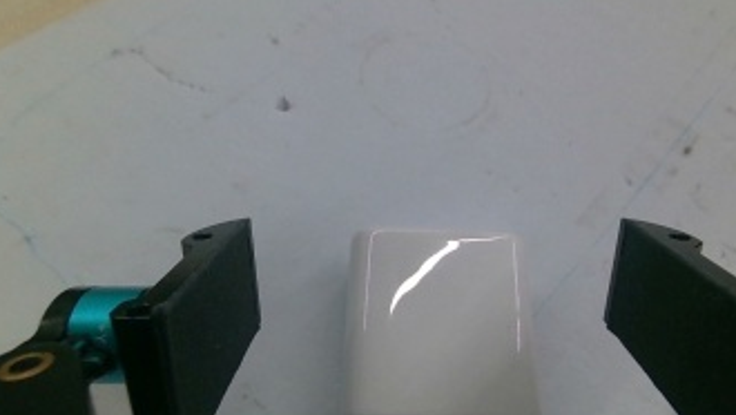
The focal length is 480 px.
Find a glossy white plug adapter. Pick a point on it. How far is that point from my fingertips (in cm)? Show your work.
Where the fingertips would meet: pixel (434, 270), depth ≈ 11.2 cm
Glossy white plug adapter: pixel (438, 340), depth ≈ 11.7 cm
Ahead = object depth − fingertip depth = 11.7 − 11.2 = 0.5 cm
Right of the fingertips ≈ 0.1 cm
Down from the fingertips ≈ 1.7 cm
Straight-line distance = √(ahead² + right² + down²) = √(0.5² + 0.1² + 1.7²) = 1.8 cm
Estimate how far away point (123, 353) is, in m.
0.070
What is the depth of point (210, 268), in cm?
8.4
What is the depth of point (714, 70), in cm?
19.7
